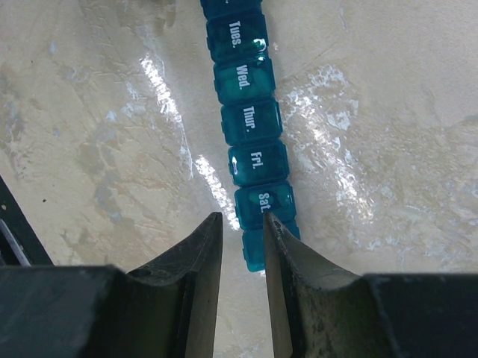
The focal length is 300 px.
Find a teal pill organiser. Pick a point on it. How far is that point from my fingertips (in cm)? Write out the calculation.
Where the fingertips would meet: at (242, 218), depth ≈ 14.9 cm
Teal pill organiser: at (249, 122), depth ≈ 19.9 cm
Ahead = object depth − fingertip depth = 19.9 − 14.9 = 5.0 cm
Right of the fingertips ≈ 0.5 cm
Down from the fingertips ≈ -5.9 cm
Total distance = √(ahead² + right² + down²) = √(5.0² + 0.5² + (-5.9)²) = 7.7 cm
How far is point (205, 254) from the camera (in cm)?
9.1
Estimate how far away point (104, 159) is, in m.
0.245
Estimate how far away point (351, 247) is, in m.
0.220
